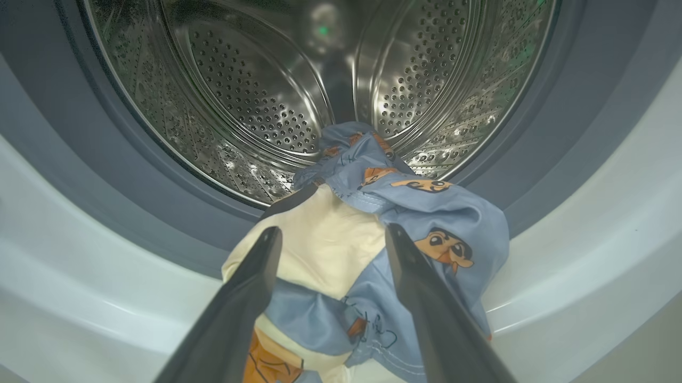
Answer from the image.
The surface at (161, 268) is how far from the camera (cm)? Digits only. 16.6
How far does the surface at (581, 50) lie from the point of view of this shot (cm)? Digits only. 13.0
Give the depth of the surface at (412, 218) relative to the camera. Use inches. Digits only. 6.1
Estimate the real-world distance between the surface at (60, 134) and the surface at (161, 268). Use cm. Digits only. 9.4
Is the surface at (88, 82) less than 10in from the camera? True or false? True.
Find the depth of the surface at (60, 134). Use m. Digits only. 0.120
